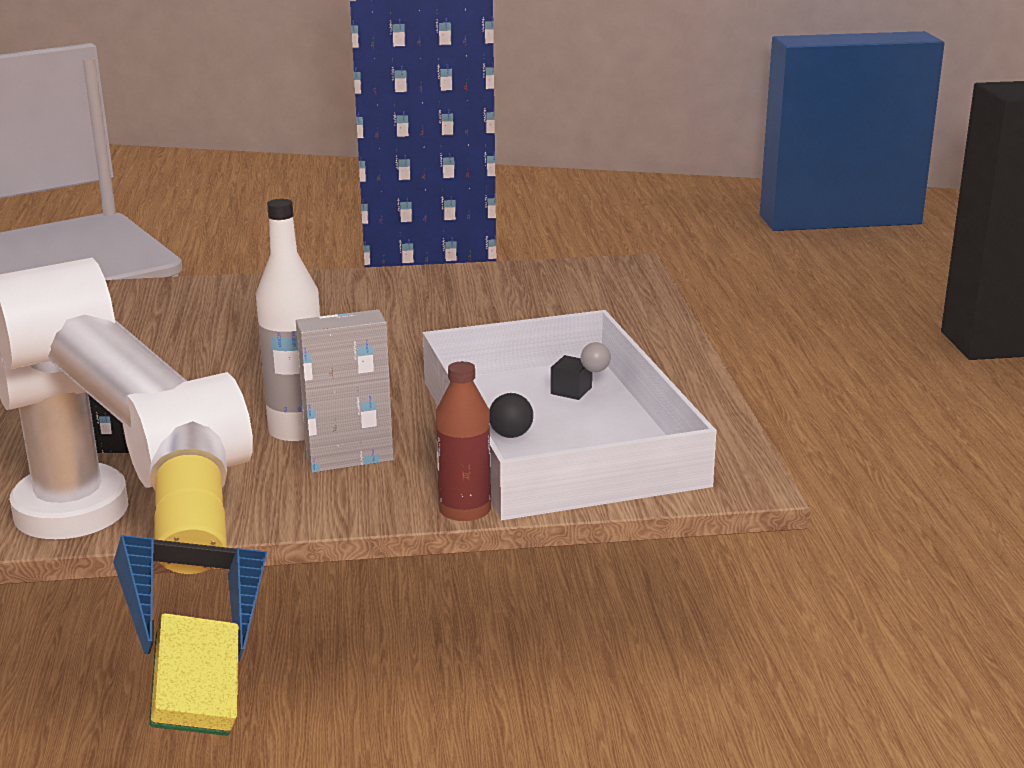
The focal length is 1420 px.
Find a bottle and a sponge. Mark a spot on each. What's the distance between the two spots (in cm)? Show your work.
Bottle: pixel (278, 323), depth ≈ 171.9 cm
Sponge: pixel (195, 675), depth ≈ 119.7 cm
Difference in the image plane ≈ 31.9 cm
Depth difference = 171.9 - 119.7 = 52.2 cm
Total distance = √(difference in the image plane² + depth difference²) = √(31.9² + 52.2²) = 61.2 cm
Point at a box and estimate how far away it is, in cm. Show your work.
Location: (345, 389)
Edge pixels: (340, 314), (352, 466)
Apparent span = √((352 - 340)² + (466 - 314)²) = 152 px
Actual span ≈ 19.0 cm
Distance from the camera = focal length · actual span / apparent span = 1420 · 19.0 / 152 = 177.5 cm
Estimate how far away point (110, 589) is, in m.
2.71
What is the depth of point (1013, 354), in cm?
363.4
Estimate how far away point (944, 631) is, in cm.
257.2
